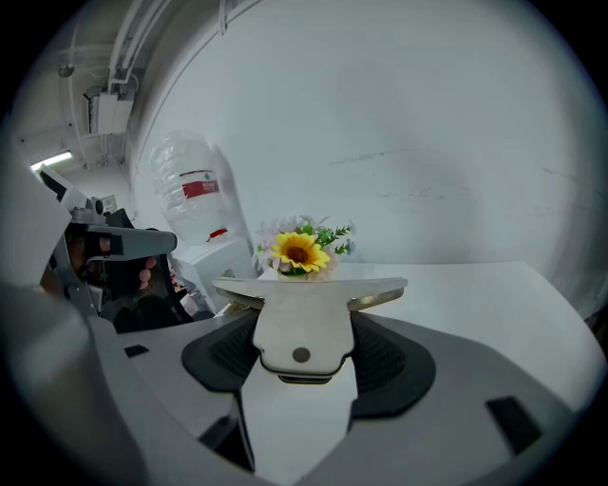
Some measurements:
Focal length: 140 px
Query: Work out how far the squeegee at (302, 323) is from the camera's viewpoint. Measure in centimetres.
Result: around 7.9 cm
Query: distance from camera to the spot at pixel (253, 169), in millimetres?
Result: around 519 mm
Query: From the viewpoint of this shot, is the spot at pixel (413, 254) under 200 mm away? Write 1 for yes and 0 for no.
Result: 0
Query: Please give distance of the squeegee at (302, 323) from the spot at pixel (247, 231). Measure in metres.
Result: around 0.650 m
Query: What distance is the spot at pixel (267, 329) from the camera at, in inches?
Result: around 3.0 in
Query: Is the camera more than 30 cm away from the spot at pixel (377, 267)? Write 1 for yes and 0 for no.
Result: 1
